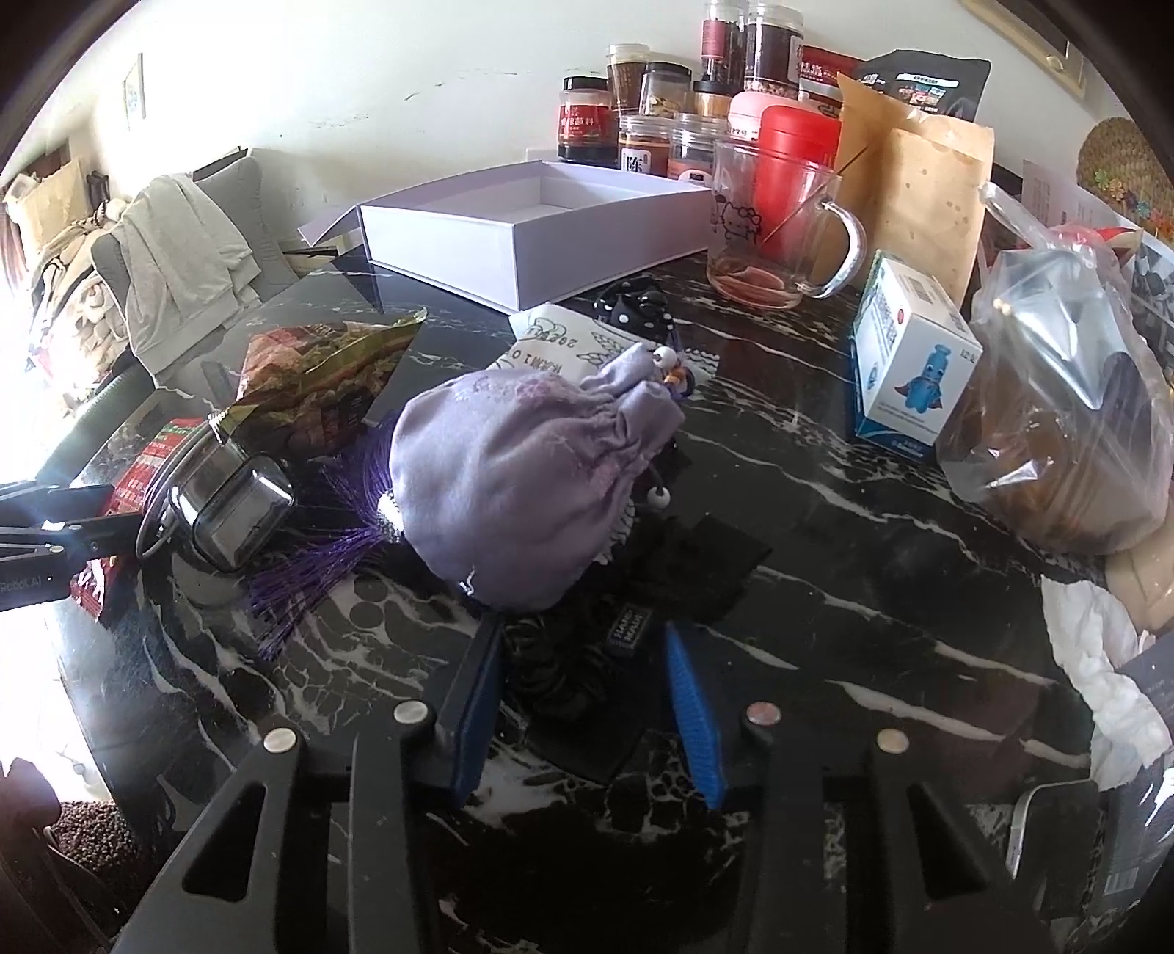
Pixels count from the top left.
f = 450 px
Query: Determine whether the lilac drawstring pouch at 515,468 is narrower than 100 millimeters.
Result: yes
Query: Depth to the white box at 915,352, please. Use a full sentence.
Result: From the lens, the white box at 915,352 is about 148 millimeters away.
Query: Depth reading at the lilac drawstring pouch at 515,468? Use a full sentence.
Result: The range from the camera to the lilac drawstring pouch at 515,468 is 95 millimeters.
